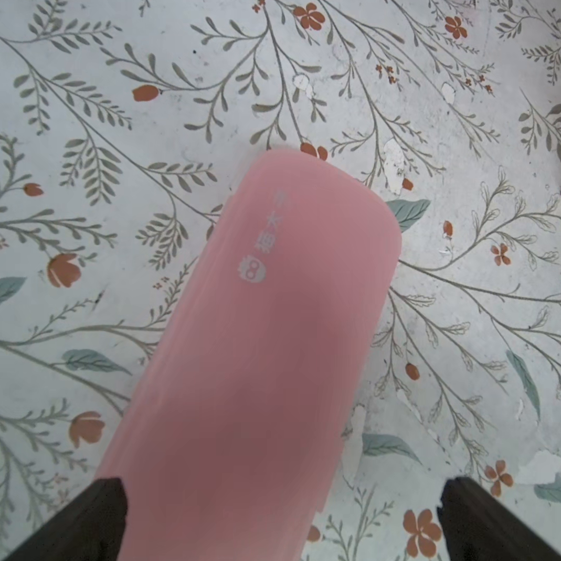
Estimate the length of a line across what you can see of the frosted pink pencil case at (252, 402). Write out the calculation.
True size ≈ 8.0 cm
Edges: (151, 363), (341, 437)
Size in the image = √((341 - 151)² + (437 - 363)²) = 204 px
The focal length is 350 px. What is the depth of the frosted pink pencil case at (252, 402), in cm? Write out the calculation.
Depth = focal length × true size / size in the image = 350 × 8.0 / 204 = 13.7 cm
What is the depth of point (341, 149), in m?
0.171
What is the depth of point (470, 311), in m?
0.172
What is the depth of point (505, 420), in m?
0.166
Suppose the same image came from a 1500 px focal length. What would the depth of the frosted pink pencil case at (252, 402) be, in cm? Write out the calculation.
Depth = focal length × true size / size in the image = 1500 × 8.0 / 204 = 58.8 cm
